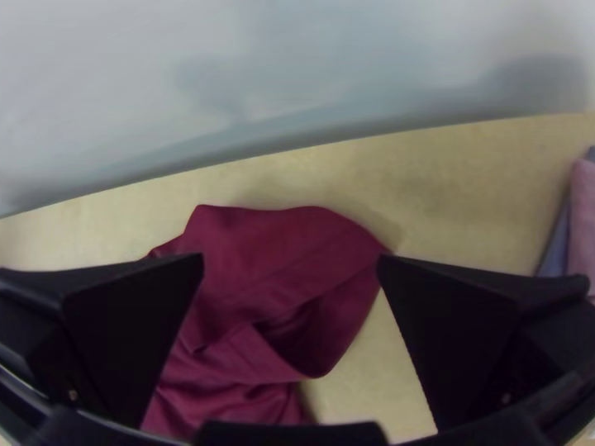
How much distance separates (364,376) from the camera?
0.146 meters

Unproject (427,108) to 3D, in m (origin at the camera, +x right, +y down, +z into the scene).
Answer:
(0.125, -0.106, 0.234)

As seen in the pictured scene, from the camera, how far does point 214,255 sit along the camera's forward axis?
0.152 metres

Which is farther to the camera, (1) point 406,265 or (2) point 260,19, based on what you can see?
(2) point 260,19

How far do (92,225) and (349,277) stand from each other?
0.217m

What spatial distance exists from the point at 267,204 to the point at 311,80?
97mm

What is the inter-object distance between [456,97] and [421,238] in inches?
6.37

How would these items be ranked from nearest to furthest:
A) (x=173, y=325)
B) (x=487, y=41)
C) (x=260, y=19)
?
(x=173, y=325), (x=260, y=19), (x=487, y=41)

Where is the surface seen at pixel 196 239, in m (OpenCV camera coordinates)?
(-0.058, 0.011, 0.156)

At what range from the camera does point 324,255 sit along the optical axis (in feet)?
0.500

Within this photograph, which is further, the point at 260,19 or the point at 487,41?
the point at 487,41

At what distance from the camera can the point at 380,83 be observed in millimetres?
200

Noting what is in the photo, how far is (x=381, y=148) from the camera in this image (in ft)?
0.577

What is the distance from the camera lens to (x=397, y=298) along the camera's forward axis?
9.5cm

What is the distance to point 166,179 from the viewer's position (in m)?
0.200

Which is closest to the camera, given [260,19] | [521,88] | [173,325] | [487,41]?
[173,325]

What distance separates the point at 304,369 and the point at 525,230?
0.538ft

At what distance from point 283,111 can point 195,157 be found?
0.097 metres

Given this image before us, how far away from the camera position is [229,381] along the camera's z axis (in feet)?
0.471

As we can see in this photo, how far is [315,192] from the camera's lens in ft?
0.580

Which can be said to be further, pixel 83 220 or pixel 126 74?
pixel 83 220

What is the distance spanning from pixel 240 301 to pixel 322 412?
0.284 feet

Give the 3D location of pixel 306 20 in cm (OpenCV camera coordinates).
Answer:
(0.6, -12.1, 13.8)
